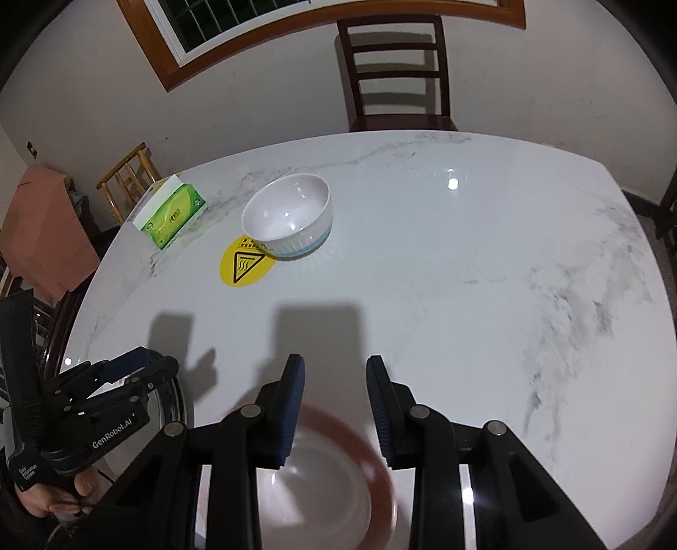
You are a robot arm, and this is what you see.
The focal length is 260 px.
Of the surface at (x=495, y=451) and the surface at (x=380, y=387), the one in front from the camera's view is the surface at (x=495, y=451).
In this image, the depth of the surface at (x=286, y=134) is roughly 1.008 meters.
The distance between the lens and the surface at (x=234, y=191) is 0.457 meters.
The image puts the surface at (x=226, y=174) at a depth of 0.509 meters.
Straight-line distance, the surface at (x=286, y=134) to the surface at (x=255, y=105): 0.209 meters.
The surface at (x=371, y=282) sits 0.281 meters from the camera.
